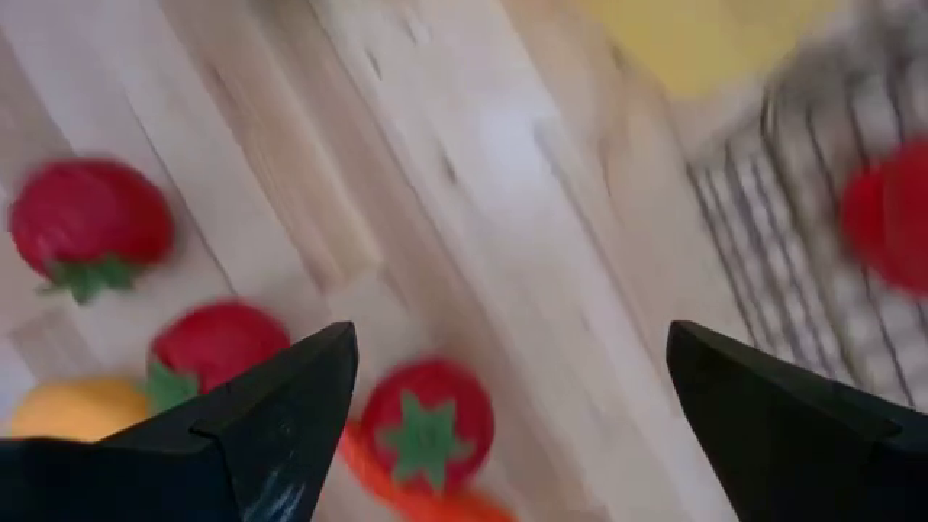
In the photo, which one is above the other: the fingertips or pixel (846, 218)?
pixel (846, 218)
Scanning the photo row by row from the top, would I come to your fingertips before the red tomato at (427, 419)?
yes
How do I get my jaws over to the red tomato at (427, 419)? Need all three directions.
left by 3.2cm, down by 9.0cm and forward by 8.6cm
